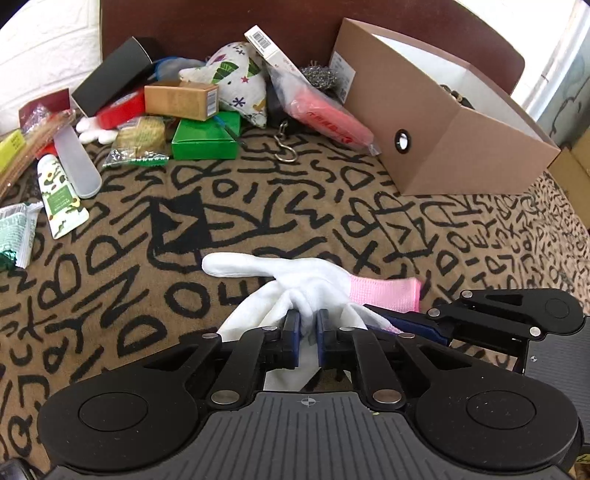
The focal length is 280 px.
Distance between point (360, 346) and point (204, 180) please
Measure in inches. 7.4 inches.
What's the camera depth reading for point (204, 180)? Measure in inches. 8.5 inches.
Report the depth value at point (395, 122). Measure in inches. 10.2 inches.
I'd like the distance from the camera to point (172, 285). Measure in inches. 6.4 inches.
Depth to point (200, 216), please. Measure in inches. 7.7 inches.
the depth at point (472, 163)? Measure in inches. 9.9 inches.
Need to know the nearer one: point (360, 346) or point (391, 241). Point (360, 346).
